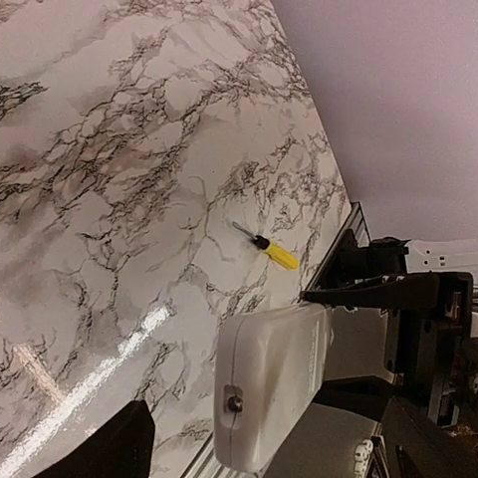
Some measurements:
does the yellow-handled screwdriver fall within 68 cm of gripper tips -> yes
